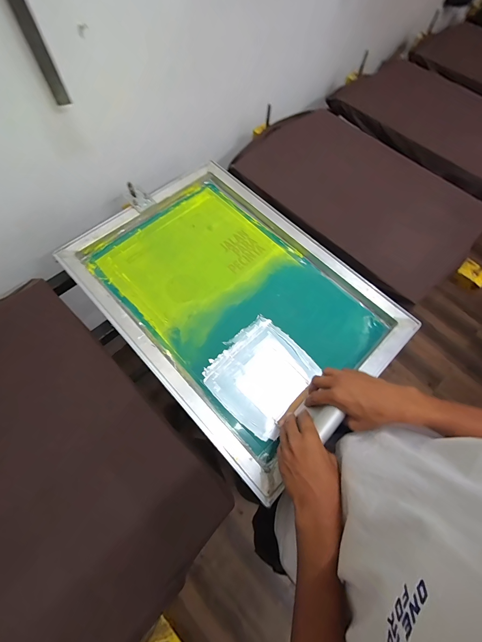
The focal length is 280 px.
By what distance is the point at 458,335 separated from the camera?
5.153 ft

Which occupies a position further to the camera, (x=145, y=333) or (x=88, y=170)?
(x=88, y=170)

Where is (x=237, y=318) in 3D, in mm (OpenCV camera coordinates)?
(-7, -6, 605)

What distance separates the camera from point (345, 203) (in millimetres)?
884

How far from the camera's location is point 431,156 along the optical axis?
86.7cm

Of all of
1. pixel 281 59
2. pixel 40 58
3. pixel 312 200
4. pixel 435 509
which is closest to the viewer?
pixel 435 509

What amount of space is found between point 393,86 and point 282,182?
2.332ft

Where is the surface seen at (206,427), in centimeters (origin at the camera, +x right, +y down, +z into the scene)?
(-6.0, 18.6, 49.2)

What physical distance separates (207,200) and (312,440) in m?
0.63

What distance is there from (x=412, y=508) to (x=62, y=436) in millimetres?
553

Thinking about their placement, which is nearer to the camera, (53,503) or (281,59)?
(53,503)

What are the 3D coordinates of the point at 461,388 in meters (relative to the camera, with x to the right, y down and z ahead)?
(1.128, 0.348, 1.443)

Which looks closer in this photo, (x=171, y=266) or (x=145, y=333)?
(x=145, y=333)

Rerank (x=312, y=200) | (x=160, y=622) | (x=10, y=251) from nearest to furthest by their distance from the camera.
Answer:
(x=160, y=622)
(x=10, y=251)
(x=312, y=200)

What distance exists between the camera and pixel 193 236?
0.69 meters

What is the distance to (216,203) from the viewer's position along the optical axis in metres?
0.73

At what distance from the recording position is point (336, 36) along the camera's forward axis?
1020 mm

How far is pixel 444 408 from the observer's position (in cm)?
37.1

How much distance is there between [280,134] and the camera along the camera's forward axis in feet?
2.85

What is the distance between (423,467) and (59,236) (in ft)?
3.17

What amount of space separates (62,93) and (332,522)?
828mm

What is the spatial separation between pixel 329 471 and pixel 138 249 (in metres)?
0.59

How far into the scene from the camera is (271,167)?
91.3 centimetres
